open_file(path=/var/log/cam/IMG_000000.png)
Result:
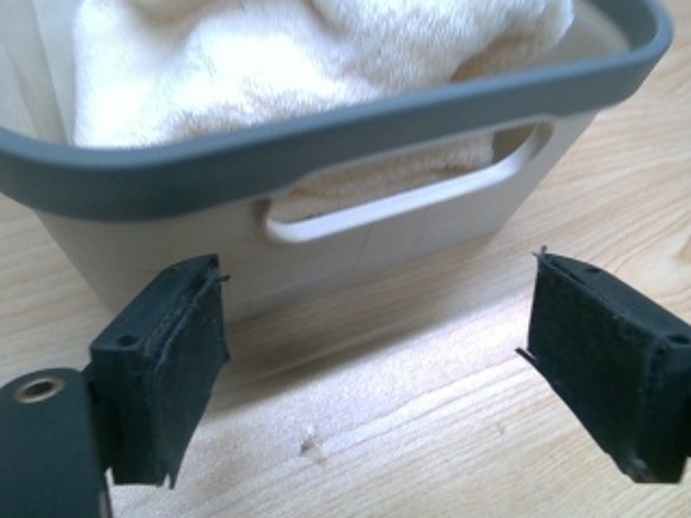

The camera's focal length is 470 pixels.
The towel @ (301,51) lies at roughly 131 mm from the camera.
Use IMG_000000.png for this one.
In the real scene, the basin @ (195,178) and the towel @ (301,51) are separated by 65 mm, point to point.
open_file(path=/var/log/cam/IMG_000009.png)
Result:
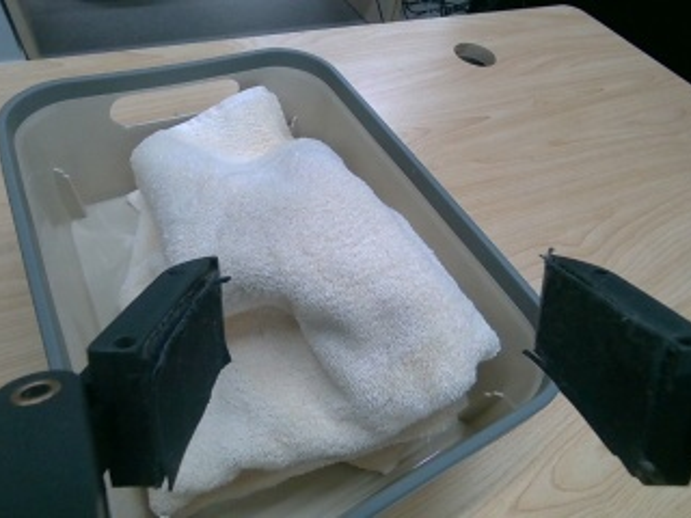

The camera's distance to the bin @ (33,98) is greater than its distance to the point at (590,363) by 161 mm.
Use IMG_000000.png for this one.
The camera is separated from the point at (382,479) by 143 mm.
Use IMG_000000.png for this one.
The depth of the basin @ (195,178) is 85 mm.
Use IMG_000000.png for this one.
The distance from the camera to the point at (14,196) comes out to 85 mm.
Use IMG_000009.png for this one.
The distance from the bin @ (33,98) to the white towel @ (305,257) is 189 mm.
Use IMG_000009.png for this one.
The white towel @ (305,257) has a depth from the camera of 175 mm.
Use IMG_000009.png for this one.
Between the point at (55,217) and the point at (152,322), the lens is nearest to the point at (152,322).
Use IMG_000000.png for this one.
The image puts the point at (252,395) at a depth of 150 mm.
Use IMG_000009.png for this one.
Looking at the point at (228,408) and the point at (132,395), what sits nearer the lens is the point at (132,395).
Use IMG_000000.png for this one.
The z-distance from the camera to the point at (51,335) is 150 mm.
